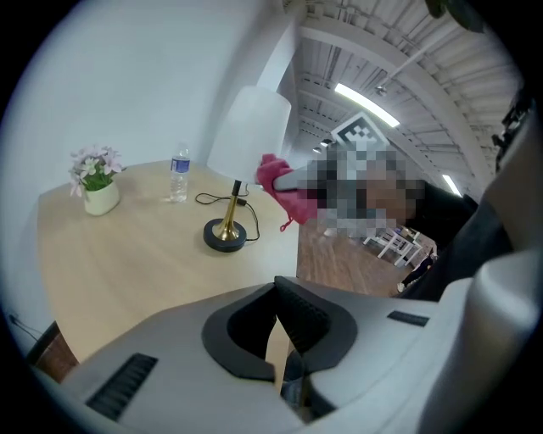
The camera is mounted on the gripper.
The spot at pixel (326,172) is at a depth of 0.178 m.
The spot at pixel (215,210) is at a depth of 0.485 m.
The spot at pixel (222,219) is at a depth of 0.404 m.
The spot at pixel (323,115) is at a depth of 3.598 m.
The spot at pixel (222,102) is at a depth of 0.935 m.
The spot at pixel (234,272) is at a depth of 0.293 m.
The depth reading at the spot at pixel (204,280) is 0.244 m.
